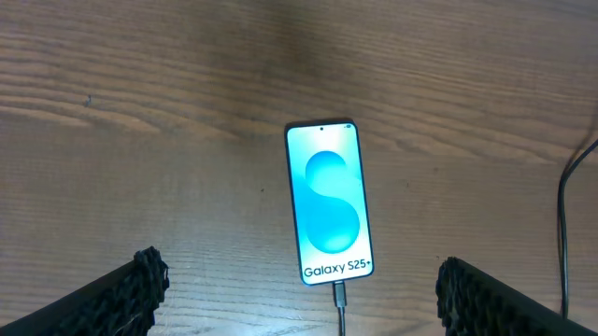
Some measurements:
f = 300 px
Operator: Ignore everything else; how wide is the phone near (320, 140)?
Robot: 7.3 centimeters
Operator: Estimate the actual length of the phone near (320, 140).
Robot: 16.1 centimeters
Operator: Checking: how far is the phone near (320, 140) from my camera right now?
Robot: 30.6 centimeters
